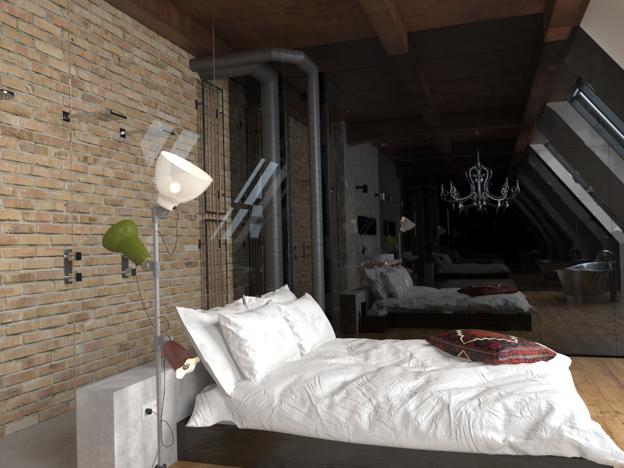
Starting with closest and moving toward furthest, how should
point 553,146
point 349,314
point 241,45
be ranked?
point 241,45
point 553,146
point 349,314

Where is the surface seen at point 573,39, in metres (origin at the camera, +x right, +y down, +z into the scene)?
(2.53, -1.88, 5.24)

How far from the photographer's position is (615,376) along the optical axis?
14.3ft

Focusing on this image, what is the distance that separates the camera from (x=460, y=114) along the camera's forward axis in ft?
18.2

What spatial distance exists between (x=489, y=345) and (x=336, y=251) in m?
2.86

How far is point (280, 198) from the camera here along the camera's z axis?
5016 millimetres

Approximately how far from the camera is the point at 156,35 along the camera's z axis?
319cm

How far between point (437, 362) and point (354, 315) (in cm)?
255

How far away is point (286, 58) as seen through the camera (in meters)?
5.35

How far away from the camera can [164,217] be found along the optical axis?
10.5 feet

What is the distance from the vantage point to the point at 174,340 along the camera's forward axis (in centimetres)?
327

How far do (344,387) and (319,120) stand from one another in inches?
143

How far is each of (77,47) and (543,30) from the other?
4508 millimetres

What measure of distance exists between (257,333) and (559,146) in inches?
149

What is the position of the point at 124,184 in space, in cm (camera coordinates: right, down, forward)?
(-100, -26, 286)

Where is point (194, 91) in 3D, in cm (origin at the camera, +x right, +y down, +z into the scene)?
(-78, -94, 359)

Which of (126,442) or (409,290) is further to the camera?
(409,290)

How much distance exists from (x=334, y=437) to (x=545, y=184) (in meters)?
3.77

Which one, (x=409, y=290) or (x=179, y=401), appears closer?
(x=179, y=401)

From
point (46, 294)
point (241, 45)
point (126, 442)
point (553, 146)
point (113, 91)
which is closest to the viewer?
point (126, 442)

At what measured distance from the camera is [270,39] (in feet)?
16.1

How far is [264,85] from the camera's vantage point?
15.5 feet
